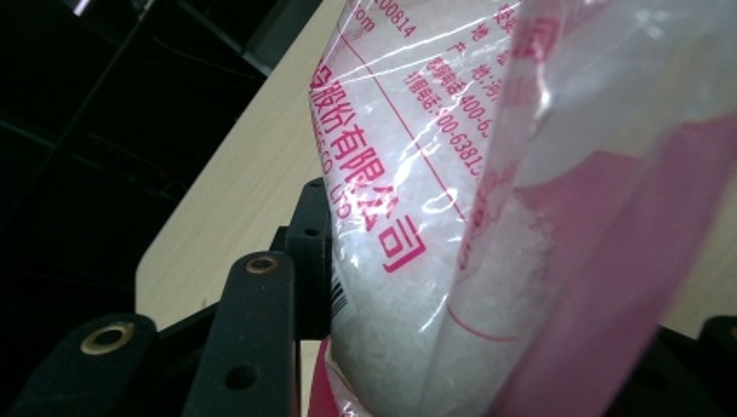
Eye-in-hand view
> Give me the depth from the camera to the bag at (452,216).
Approx. 74 mm.
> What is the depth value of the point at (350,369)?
Approx. 77 mm.
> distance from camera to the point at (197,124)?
Approx. 1562 mm.
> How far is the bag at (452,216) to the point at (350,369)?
Approx. 37 mm.
